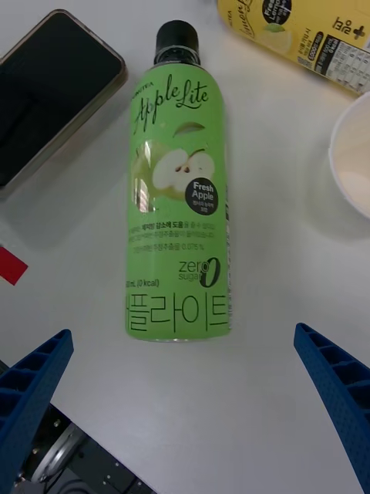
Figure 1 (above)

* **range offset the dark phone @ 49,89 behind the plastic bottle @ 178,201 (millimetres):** 51
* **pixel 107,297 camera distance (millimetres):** 225
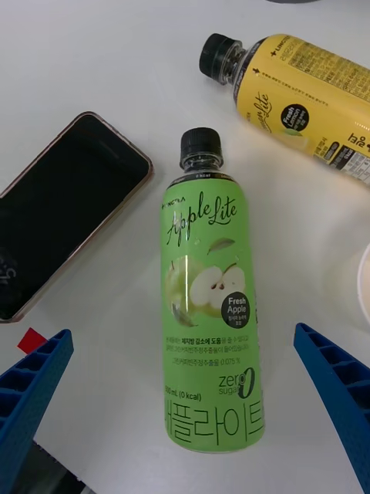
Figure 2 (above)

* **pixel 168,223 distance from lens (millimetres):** 198
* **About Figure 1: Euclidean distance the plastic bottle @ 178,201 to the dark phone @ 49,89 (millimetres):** 138
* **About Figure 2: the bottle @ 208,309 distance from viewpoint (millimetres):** 176
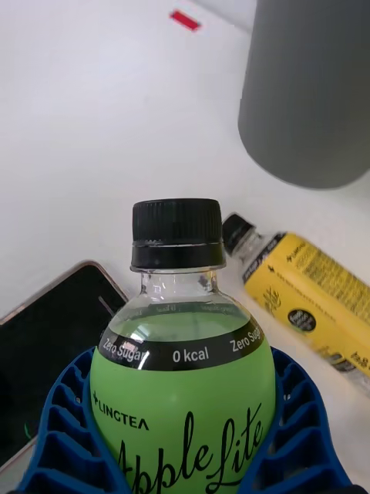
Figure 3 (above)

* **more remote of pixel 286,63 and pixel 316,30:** pixel 286,63
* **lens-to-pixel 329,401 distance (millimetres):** 236
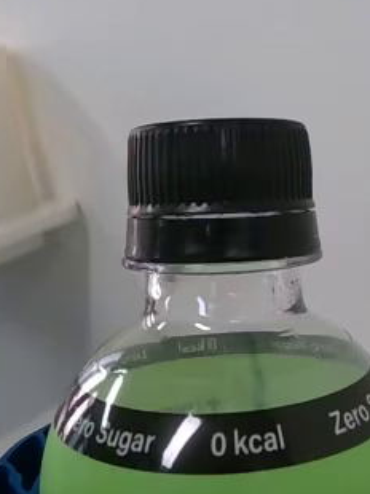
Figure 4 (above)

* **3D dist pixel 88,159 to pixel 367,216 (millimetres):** 348
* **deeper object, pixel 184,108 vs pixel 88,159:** pixel 88,159
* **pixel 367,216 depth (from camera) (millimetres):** 472
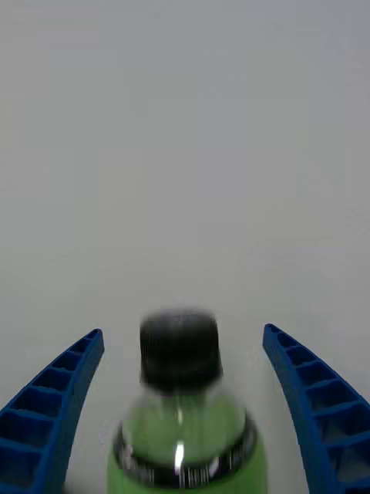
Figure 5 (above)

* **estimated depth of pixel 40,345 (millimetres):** 235
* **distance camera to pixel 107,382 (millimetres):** 231
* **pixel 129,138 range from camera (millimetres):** 202
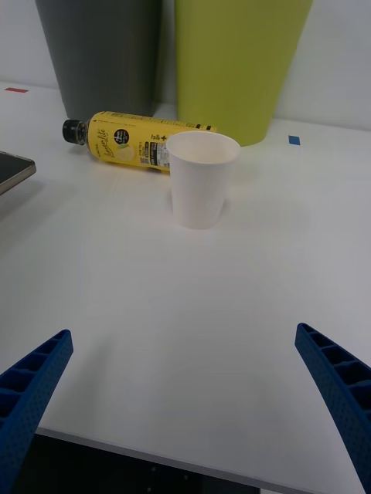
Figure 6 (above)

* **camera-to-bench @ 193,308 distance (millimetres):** 249
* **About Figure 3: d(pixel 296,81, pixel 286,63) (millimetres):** 14
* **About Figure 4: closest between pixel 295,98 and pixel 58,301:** pixel 295,98
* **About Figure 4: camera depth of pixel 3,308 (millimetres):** 1015
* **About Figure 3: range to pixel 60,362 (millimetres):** 201
